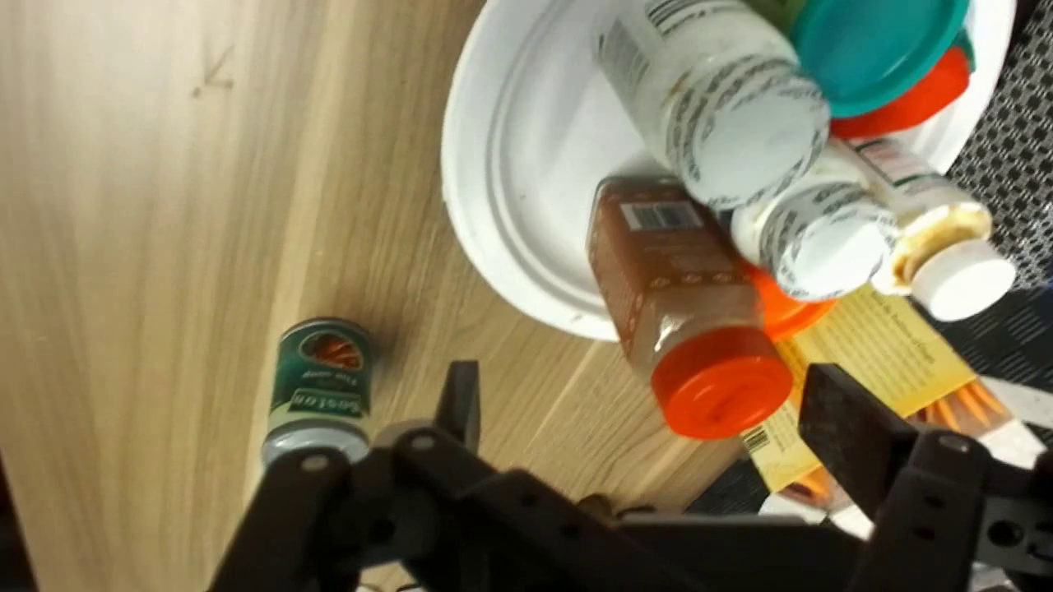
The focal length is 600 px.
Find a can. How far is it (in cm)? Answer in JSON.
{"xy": [323, 372], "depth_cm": 26.4}
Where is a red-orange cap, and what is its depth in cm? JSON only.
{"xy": [721, 381], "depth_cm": 19.0}
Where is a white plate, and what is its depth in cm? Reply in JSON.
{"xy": [539, 134], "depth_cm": 23.5}
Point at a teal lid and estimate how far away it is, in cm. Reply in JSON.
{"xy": [872, 43], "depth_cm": 17.8}
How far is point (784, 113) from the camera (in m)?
0.155
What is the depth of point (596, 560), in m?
0.078
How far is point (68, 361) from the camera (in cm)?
28.0
